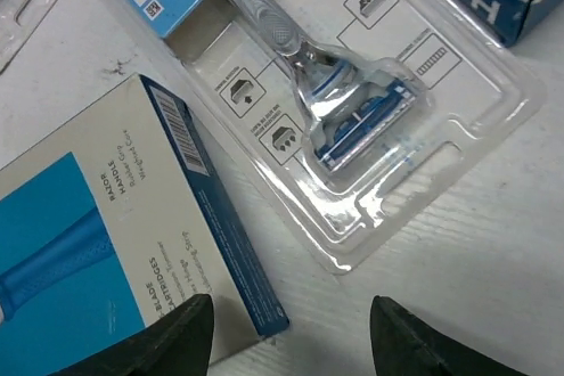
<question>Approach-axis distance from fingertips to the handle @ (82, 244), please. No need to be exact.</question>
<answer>0.03 metres</answer>
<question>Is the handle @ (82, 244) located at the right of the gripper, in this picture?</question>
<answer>no</answer>
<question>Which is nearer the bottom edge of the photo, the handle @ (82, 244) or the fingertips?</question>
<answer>the fingertips</answer>
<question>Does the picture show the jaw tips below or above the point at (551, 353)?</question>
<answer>above</answer>
